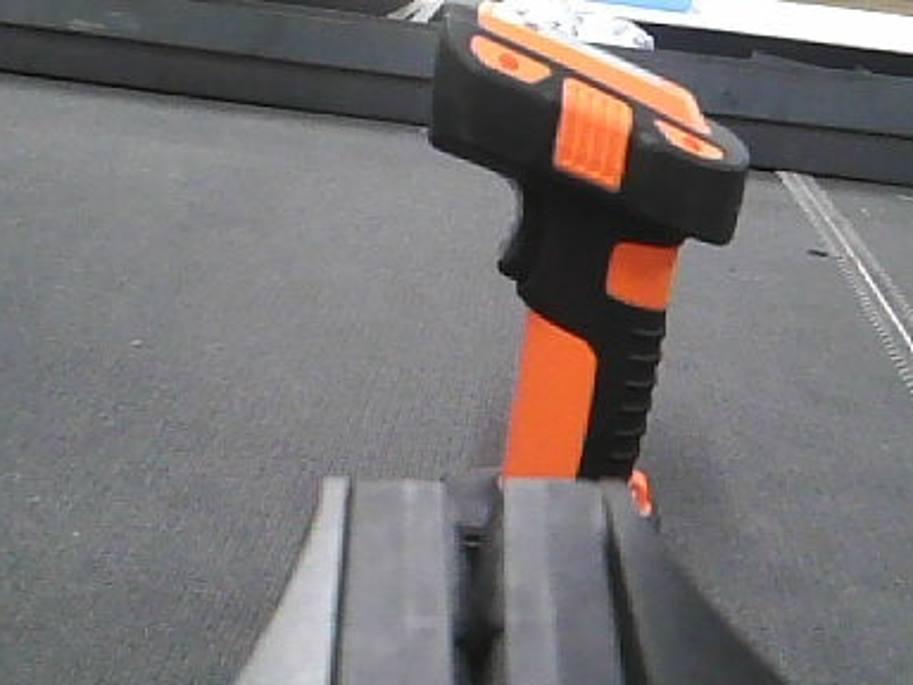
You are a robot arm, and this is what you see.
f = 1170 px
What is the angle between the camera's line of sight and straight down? 66°
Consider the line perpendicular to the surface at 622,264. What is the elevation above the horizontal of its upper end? 3°
